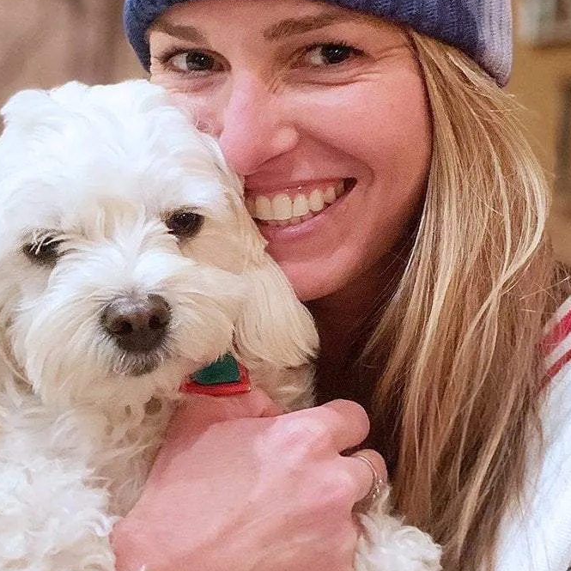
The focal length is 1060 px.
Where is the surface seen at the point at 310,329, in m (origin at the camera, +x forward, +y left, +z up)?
(1.08, -0.03, -0.04)

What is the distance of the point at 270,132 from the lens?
1.06 meters

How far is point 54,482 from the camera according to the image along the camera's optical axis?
38.3 inches

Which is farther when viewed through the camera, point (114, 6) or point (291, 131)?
point (114, 6)

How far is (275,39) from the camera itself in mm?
1079

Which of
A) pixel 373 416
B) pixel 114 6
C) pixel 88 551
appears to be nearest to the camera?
pixel 88 551

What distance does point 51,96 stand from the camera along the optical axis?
1097 millimetres

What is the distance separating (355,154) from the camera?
1054 millimetres

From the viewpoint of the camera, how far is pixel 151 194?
104 cm

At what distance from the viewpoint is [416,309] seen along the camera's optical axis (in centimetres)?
103

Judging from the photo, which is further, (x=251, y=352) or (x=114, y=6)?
(x=114, y=6)

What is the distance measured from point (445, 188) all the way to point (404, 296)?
4.5 inches

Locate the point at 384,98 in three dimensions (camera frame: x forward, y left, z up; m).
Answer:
(1.06, -0.10, 0.19)

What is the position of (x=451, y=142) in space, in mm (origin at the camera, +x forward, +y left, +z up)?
(1061, -167, 143)

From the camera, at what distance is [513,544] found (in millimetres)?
946

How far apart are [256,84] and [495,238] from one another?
11.2 inches

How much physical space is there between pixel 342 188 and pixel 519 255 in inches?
7.8

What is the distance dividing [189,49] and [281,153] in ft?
0.57

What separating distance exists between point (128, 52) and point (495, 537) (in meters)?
3.22

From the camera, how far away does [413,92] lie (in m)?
1.08

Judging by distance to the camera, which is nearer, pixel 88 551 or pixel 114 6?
pixel 88 551

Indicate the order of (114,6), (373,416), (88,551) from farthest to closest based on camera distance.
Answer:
(114,6), (373,416), (88,551)

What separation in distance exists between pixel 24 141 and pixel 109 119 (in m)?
0.10
